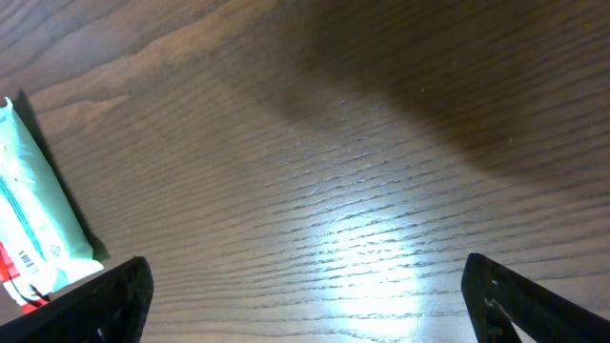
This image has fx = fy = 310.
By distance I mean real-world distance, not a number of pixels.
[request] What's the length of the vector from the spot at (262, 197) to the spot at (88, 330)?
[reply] 106 millimetres.
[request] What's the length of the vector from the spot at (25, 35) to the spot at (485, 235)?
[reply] 297 millimetres.
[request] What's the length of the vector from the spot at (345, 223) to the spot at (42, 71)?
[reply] 223 millimetres.
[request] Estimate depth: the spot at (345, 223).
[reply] 156 millimetres.
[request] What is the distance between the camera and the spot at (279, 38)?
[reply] 147 millimetres.
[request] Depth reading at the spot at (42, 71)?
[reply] 206 millimetres.
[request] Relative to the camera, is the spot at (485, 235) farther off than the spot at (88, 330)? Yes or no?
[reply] Yes.
